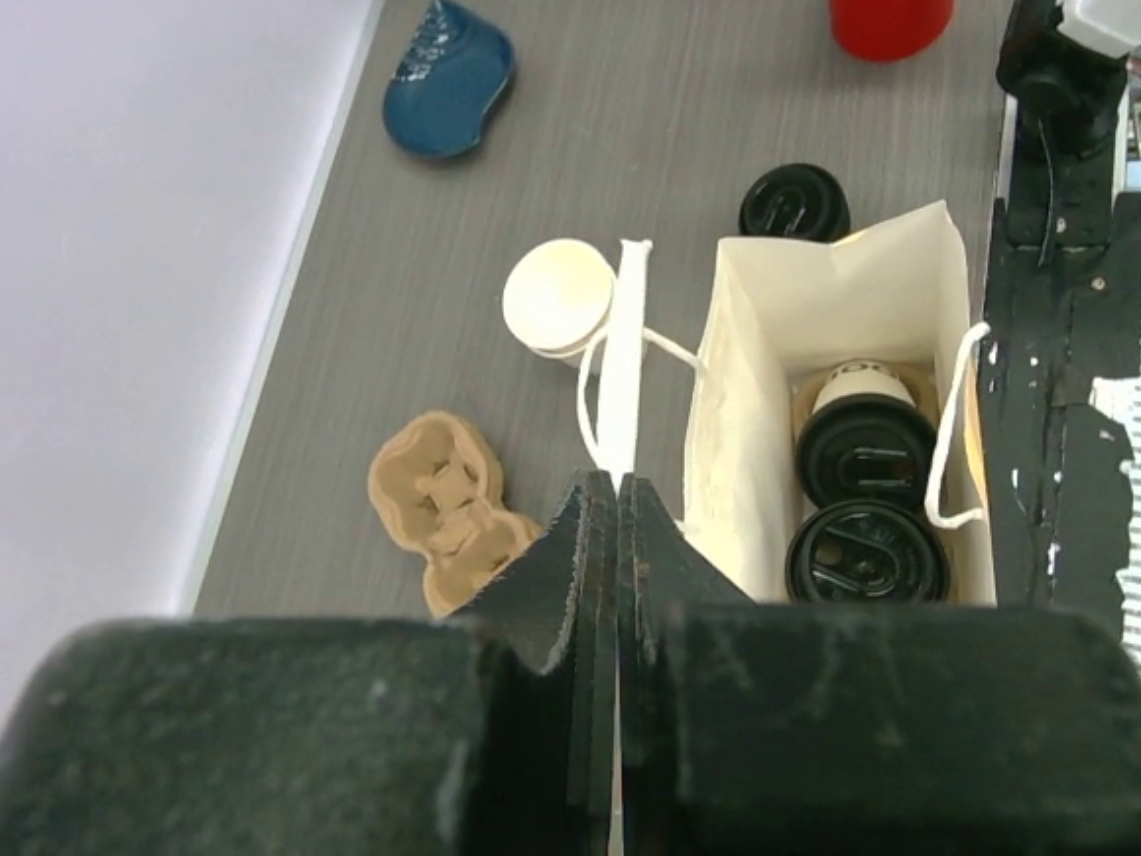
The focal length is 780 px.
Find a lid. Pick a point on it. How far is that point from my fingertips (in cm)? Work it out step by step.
Where the fingertips would meet: pixel (613, 482), depth ≈ 14.9 cm
Lid: pixel (797, 201), depth ≈ 62.4 cm
Forward = object depth - fingertip depth = 62.4 - 14.9 = 47.5 cm
Right of the fingertips ≈ 13.8 cm
Down from the fingertips ≈ -16.9 cm
Straight-line distance = √(forward² + right² + down²) = √(47.5² + 13.8² + (-16.9)²) = 52.3 cm
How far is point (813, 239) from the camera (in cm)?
60.7
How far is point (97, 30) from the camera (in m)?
0.684
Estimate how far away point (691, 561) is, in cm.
9.6
